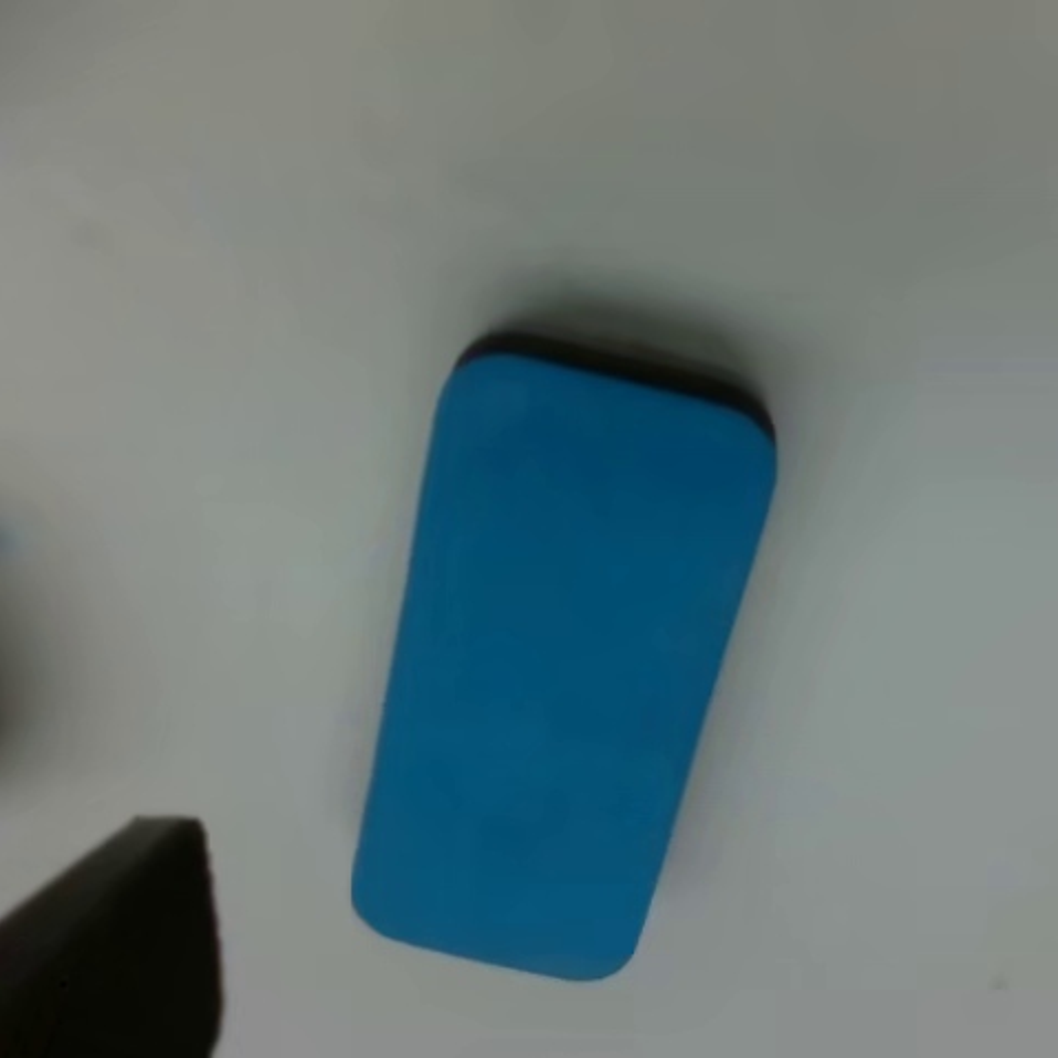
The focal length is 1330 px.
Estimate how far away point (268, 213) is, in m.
0.208
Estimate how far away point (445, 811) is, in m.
0.233
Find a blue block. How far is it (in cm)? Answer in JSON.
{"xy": [597, 487], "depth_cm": 21.1}
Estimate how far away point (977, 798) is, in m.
0.253
